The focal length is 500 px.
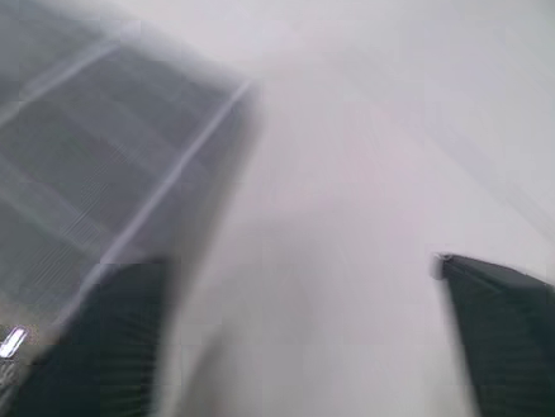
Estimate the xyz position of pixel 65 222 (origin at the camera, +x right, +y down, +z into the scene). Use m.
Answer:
(-0.052, 0.003, 0.121)

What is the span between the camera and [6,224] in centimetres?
11.4

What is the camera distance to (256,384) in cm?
11.5

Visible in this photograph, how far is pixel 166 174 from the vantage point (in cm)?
14.7

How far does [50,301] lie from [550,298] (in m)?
0.096

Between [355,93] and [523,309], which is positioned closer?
[523,309]

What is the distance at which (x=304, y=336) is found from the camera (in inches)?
5.04

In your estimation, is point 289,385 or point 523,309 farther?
point 289,385

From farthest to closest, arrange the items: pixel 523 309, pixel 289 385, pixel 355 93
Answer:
pixel 355 93 → pixel 289 385 → pixel 523 309

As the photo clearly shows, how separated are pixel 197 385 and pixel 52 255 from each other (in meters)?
0.045

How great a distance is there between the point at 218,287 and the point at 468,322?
64mm

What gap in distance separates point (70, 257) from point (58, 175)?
27 millimetres

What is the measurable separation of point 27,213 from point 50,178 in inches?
0.55

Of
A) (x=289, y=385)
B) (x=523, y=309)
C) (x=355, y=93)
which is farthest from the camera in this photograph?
(x=355, y=93)

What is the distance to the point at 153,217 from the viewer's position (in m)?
0.135

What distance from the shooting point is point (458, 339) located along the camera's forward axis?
0.304 ft

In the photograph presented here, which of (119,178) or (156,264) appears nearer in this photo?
(156,264)

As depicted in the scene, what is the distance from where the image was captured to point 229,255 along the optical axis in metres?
0.138

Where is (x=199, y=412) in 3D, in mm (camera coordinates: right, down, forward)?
(-17, 44, 105)

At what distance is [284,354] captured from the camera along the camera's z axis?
12.3 cm

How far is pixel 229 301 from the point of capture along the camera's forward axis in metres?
0.128

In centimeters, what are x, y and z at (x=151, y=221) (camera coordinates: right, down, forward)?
(-3.4, 0.3, 13.4)
